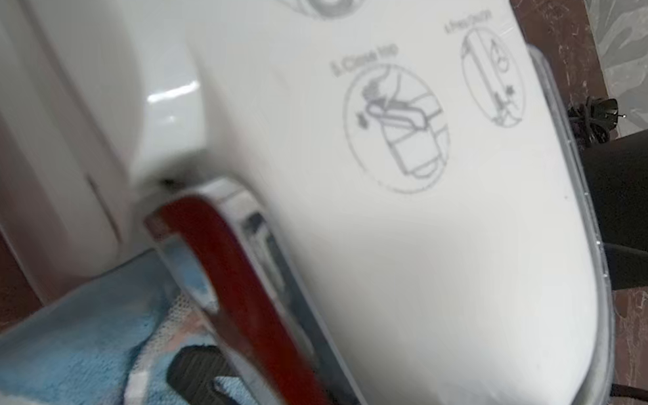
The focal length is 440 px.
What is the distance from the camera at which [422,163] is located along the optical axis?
0.270ft

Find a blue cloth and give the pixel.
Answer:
(81, 358)

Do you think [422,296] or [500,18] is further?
[500,18]

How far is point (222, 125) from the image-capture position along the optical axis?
7.2 centimetres

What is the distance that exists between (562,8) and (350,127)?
0.658 meters

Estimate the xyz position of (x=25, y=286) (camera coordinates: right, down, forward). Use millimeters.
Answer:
(-140, 39, 261)

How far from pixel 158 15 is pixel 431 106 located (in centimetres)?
4.7

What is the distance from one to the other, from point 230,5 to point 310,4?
0.54 inches

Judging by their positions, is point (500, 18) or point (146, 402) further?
point (146, 402)

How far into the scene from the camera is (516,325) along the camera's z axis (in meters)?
0.083

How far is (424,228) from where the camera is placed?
7.9cm

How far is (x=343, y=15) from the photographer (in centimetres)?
8.1

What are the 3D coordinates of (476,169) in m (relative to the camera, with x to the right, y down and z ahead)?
(0.032, -0.007, 0.089)

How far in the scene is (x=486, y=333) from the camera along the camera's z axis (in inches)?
3.11

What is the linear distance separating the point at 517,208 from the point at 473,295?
0.024 m

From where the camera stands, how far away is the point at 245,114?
0.071 metres

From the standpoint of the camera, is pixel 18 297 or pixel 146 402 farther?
pixel 18 297

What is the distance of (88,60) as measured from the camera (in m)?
0.071
